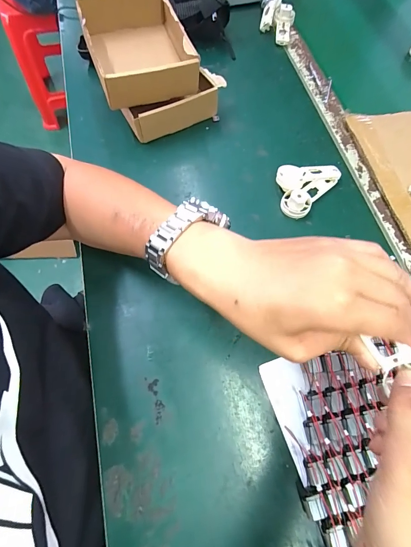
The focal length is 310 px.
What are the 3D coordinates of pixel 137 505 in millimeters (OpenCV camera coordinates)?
(-65, 220, 315)

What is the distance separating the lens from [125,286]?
0.385m

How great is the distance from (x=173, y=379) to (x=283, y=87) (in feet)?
1.640

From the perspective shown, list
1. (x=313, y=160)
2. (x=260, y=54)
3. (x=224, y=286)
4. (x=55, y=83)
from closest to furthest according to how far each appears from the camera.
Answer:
1. (x=224, y=286)
2. (x=313, y=160)
3. (x=260, y=54)
4. (x=55, y=83)

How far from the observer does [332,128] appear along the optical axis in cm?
47.6

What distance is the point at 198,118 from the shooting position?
0.457 metres

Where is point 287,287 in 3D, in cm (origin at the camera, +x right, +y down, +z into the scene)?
(5.2, 0.8, 19.6)

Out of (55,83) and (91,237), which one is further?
(55,83)

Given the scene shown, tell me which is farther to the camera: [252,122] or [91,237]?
[252,122]

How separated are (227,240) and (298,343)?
0.299 feet

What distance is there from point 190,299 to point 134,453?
170mm

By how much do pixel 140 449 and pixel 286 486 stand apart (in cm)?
15.1

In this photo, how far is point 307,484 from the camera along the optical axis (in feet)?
1.035

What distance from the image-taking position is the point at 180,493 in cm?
31.7

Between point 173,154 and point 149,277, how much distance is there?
19.4cm

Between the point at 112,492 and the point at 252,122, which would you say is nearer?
the point at 112,492

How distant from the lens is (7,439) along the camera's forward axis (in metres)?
0.246

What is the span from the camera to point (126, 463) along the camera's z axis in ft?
1.078

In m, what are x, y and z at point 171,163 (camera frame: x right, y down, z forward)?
(-0.051, -0.166, 0.446)

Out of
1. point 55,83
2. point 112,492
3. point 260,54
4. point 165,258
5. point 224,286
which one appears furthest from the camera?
point 55,83

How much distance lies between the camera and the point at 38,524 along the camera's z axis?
231 millimetres

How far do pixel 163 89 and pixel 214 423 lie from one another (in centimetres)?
42.2

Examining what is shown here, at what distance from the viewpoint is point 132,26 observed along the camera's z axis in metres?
0.458
